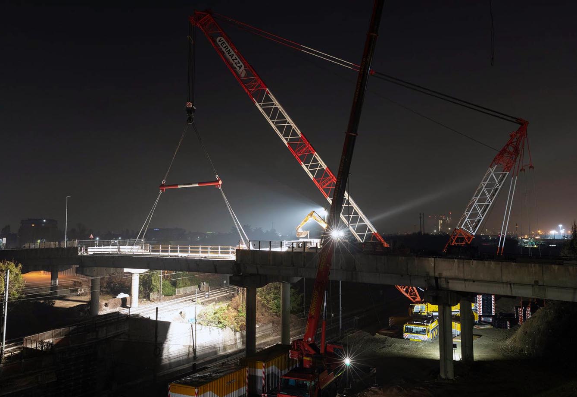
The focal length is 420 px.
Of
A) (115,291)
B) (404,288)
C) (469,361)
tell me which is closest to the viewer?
(469,361)

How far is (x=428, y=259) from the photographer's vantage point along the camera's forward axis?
91.9ft

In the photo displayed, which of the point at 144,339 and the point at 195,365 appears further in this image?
the point at 144,339

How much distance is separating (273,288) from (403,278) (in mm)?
36489

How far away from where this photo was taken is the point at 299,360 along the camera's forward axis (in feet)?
87.8

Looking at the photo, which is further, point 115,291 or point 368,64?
point 115,291

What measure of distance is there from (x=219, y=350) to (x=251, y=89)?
30225mm

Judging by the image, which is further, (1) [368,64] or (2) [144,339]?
(2) [144,339]

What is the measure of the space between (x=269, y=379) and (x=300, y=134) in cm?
2973

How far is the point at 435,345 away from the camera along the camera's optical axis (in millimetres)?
41760

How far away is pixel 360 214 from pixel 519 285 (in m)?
29.3

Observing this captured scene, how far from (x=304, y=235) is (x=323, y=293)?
98.0 feet

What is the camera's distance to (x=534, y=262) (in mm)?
25615

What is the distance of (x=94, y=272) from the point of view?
57.3 meters

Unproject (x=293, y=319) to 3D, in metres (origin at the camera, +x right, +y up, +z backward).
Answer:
(0.74, -17.28, -59.54)

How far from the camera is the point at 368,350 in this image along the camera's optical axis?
137ft

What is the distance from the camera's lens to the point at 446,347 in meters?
28.3

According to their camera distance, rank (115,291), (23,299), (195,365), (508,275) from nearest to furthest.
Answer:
1. (508,275)
2. (195,365)
3. (23,299)
4. (115,291)

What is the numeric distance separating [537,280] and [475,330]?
2816 centimetres

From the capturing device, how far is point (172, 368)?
142 ft

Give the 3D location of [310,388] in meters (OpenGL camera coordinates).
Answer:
(1.29, -10.92, -23.93)

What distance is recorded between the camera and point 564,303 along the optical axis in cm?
4000

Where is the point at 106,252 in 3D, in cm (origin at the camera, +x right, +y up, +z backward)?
(-2474, -738, -5797)
